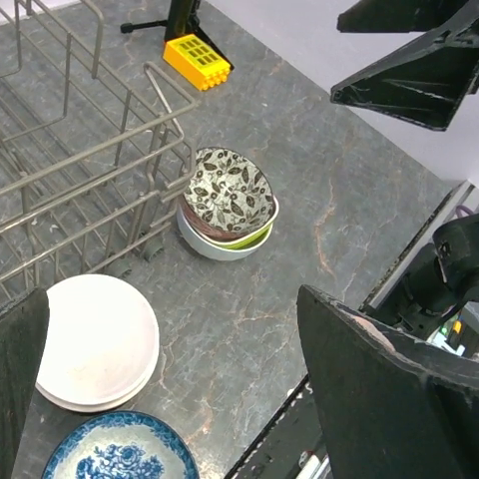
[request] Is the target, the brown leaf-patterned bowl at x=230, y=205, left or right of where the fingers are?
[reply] right
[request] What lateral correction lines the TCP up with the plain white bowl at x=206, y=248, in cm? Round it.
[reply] right 4 cm
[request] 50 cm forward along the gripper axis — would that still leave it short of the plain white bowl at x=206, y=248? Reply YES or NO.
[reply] NO
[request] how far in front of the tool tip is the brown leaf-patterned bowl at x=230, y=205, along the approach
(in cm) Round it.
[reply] ~30 cm
